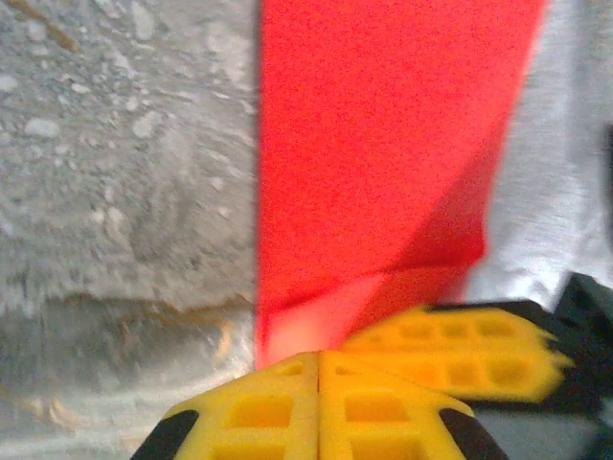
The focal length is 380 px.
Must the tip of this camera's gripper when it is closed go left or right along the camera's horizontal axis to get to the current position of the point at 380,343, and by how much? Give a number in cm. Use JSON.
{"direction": "right", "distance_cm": 2.1}

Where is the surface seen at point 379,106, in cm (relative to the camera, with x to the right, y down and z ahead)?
(1.8, -3.2, 9.7)

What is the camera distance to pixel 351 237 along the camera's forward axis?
0.11 m

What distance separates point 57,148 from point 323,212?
6.0cm

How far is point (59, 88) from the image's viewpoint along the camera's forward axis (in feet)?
0.20

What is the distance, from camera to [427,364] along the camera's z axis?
0.11 metres

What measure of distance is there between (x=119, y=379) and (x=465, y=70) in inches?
4.83

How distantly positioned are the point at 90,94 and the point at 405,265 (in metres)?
0.10

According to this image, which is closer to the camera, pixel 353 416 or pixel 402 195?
pixel 353 416

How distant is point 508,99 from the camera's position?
4.93 inches

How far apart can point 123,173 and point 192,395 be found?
0.06 m

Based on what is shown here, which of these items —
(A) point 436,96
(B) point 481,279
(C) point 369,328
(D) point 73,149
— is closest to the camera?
(D) point 73,149

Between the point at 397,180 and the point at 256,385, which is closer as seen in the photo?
the point at 256,385

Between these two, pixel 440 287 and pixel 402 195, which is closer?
pixel 402 195

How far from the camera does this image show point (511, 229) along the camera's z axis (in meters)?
0.16

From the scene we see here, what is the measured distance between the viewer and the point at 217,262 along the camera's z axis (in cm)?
8.8

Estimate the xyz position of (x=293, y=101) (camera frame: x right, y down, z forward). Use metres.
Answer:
(-0.004, -0.029, 0.083)

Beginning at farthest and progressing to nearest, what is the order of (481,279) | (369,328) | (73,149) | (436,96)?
(481,279) → (369,328) → (436,96) → (73,149)

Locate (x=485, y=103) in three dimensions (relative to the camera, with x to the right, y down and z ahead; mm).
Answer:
(55, -41, 119)

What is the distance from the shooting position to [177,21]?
0.07 m

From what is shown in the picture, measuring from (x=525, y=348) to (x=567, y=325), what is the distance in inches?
0.99

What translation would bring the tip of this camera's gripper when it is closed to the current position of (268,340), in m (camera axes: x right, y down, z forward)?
(-0.013, -0.004, 0.013)

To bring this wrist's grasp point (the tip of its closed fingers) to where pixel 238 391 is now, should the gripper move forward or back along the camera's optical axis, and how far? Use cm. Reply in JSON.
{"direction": "back", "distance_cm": 2.3}

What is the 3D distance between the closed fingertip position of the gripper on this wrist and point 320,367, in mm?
15

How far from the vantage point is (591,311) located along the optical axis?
12.2 cm

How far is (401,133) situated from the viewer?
0.10 metres
